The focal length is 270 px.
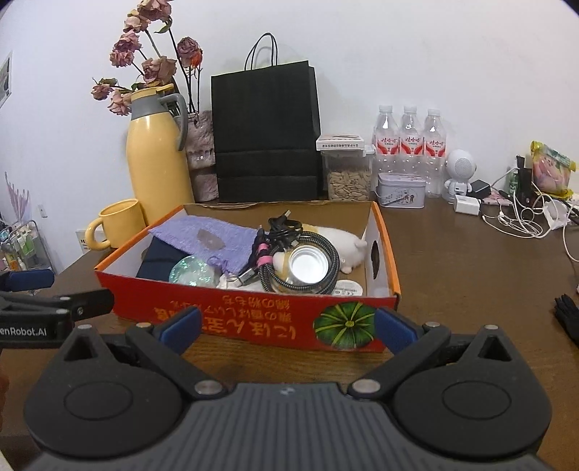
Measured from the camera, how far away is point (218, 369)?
225 millimetres

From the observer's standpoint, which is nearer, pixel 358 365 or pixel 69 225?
pixel 358 365

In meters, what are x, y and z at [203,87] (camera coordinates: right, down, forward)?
(-0.243, -0.437, 0.650)

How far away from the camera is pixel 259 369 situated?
22.5 centimetres

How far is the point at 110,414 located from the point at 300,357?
0.694ft

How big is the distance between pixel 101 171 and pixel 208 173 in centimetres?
59.0

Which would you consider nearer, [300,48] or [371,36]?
[371,36]

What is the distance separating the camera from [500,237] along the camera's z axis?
399 millimetres

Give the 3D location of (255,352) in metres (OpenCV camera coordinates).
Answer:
(-0.032, 0.105, 0.242)

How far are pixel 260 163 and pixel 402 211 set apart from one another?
1.104 feet

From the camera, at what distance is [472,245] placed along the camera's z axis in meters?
0.385

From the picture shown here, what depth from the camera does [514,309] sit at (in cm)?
23.8

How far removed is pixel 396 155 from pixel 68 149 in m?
1.293

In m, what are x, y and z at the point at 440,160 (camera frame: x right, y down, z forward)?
(0.367, -0.198, 0.561)

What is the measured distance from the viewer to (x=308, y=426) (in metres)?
0.044

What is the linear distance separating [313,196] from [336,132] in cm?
19.0

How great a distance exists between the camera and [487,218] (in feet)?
1.551

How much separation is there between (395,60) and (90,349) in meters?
0.735

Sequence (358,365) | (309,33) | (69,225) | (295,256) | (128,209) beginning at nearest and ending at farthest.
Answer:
1. (358,365)
2. (295,256)
3. (128,209)
4. (309,33)
5. (69,225)

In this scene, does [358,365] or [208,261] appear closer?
[358,365]

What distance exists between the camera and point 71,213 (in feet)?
3.361

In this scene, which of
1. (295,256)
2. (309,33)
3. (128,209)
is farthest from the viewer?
(309,33)

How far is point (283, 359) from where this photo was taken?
23.2 cm
